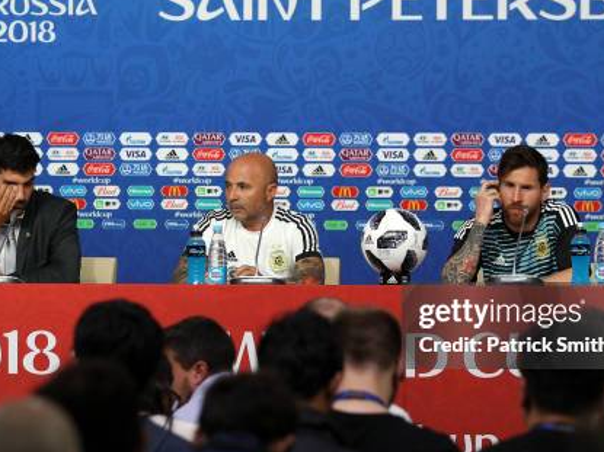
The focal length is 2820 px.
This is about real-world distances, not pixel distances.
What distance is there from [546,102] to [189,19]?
1.76 metres

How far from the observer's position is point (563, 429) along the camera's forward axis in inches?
208

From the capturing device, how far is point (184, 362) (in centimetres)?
783

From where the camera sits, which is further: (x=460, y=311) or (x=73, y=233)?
(x=73, y=233)

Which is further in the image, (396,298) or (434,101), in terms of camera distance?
(434,101)

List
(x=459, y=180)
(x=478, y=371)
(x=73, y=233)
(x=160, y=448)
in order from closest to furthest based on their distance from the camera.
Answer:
(x=160, y=448), (x=478, y=371), (x=73, y=233), (x=459, y=180)

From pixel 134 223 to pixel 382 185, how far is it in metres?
1.23

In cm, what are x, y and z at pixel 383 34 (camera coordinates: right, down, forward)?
(39, -91, 1340)

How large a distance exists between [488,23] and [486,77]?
0.84 feet

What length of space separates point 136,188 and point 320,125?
938 millimetres

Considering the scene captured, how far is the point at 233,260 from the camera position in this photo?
1108 cm

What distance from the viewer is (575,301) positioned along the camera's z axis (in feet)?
29.1

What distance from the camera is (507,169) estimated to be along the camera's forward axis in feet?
35.1

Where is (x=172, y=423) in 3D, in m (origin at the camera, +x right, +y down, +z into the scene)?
(-0.29, 0.44, 6.28)

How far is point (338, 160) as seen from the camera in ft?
44.0

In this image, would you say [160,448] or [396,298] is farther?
[396,298]

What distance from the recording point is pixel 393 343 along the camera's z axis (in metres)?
6.22

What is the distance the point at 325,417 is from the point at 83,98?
8.34 m

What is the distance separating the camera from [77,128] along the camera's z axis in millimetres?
13602

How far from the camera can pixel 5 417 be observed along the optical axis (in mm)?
3499

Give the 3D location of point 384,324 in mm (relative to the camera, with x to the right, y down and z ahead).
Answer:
(183, 219, 6237)

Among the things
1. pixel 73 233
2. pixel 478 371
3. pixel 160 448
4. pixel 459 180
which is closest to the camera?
pixel 160 448

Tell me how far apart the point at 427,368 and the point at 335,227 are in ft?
15.3
